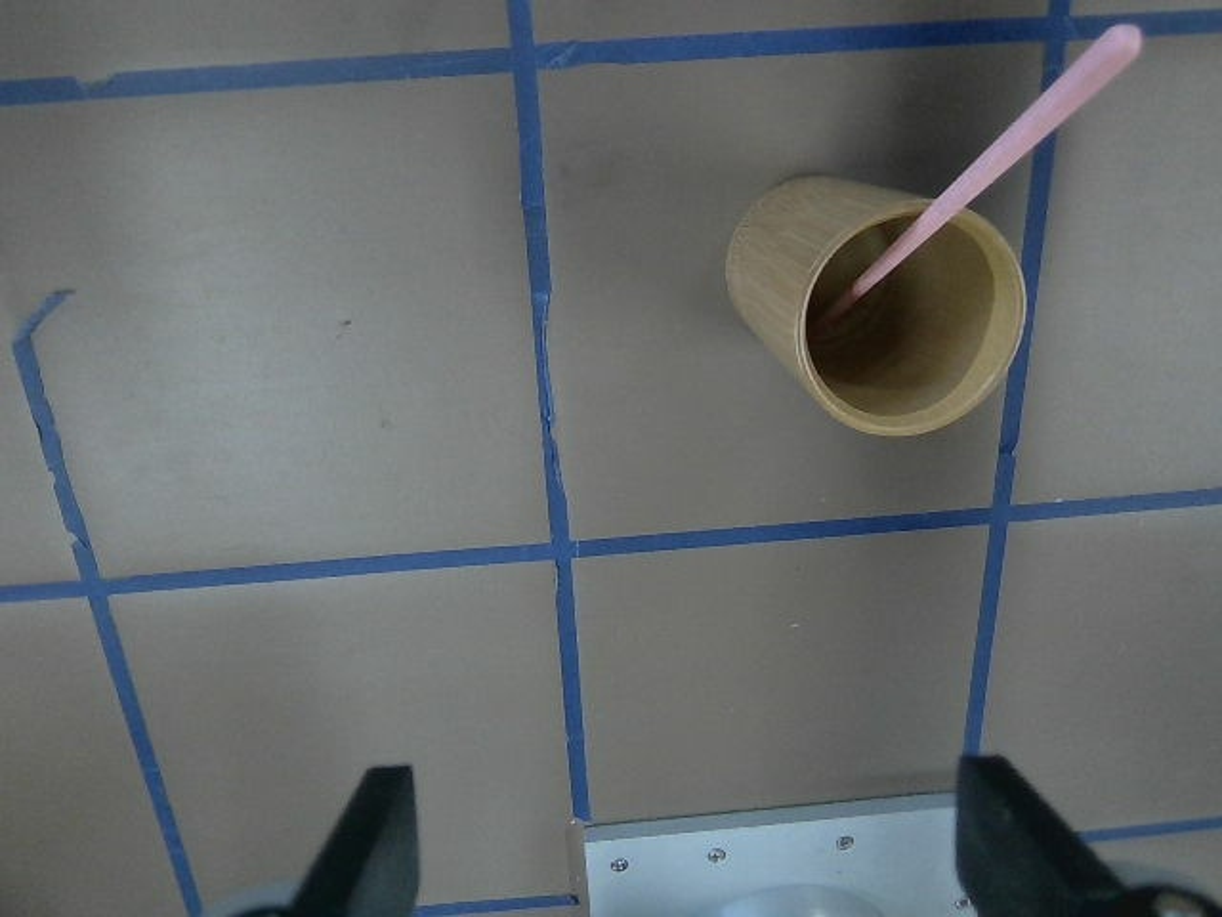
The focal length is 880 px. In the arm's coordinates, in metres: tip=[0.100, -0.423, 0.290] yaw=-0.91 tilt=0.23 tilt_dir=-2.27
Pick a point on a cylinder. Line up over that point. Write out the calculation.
Cylinder: at (879, 308)
Spot straight below the gripper: (609, 391)
Offset right in the picture ~ 0.125 m
Offset up in the picture ~ 0.042 m
Picture right, in the arm's axes = (cos(yaw), sin(yaw)) = (cos(-0.91), sin(-0.91)) = (0.614, -0.790)
Picture up, in the arm's axes = (-sin(yaw), cos(yaw)) = (0.790, 0.614)
Move = offset right * picture right + offset up * picture up = 0.125 * (0.614, -0.790) + 0.042 * (0.790, 0.614) = (0.110, -0.073) m
New position = tip + move = (0.100, -0.423) + (0.110, -0.073) = (0.210, -0.496) m
Distance to move = sqrt(0.110**2 + (-0.073)**2) = 0.132 m
Lined up already (within 0.02 m)? 0.132 >= 0.02, so no
